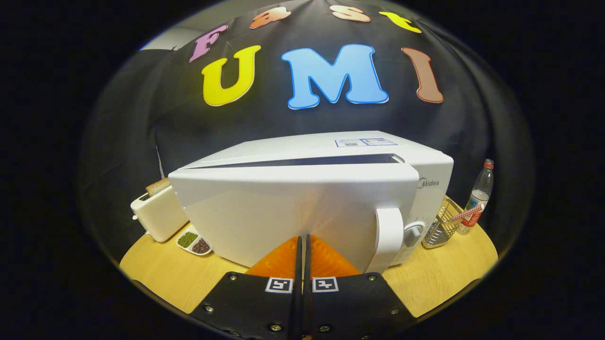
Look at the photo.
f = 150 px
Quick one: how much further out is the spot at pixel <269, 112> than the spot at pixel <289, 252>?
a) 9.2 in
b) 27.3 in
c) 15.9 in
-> c) 15.9 in
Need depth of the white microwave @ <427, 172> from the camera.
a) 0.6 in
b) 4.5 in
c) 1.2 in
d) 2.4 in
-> b) 4.5 in
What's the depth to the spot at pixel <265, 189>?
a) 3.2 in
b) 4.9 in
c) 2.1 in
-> b) 4.9 in
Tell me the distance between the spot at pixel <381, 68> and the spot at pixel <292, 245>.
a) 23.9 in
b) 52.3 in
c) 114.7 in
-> a) 23.9 in
